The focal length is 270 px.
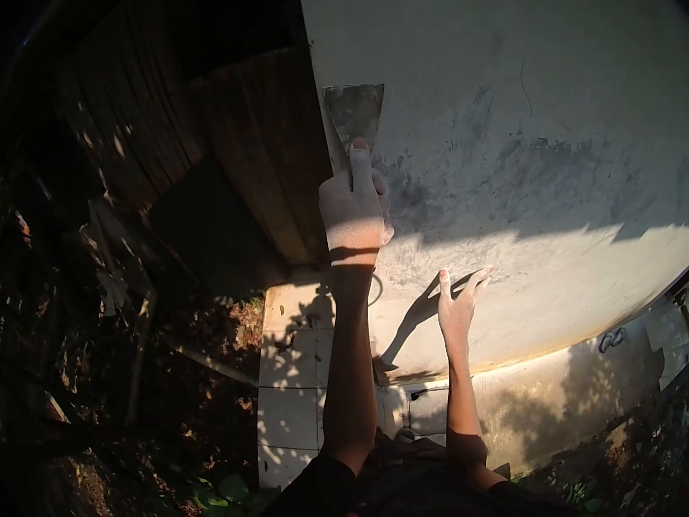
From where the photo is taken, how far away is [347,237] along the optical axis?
0.728ft

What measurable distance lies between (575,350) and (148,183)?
3169 mm

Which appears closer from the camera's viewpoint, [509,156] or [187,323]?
[509,156]

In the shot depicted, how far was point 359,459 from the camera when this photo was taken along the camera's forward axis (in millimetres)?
280

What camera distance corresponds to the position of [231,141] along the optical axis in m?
1.173

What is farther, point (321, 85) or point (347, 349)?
point (347, 349)

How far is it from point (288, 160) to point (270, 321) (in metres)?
1.150

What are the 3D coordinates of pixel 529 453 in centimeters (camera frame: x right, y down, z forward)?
(112.3, 122.1, 99.7)

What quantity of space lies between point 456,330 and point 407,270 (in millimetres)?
136

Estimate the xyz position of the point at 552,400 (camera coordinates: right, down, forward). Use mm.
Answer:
(1332, 925, 1137)

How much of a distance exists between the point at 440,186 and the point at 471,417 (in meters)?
0.370

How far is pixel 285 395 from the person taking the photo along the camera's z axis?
1.501 meters

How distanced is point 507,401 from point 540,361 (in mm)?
376

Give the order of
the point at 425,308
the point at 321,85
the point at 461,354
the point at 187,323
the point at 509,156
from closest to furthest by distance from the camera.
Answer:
the point at 321,85
the point at 509,156
the point at 461,354
the point at 425,308
the point at 187,323

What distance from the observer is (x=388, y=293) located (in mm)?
522

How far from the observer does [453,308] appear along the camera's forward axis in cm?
41.3

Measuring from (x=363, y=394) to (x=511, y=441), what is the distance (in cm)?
157.4

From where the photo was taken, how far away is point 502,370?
1343 millimetres

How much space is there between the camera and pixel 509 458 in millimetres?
995

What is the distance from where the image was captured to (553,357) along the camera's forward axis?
4.267ft

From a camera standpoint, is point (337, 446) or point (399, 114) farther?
point (337, 446)

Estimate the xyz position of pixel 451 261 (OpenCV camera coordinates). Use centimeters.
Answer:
(18.6, 0.4, 43.9)

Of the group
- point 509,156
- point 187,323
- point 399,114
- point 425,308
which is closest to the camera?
point 399,114
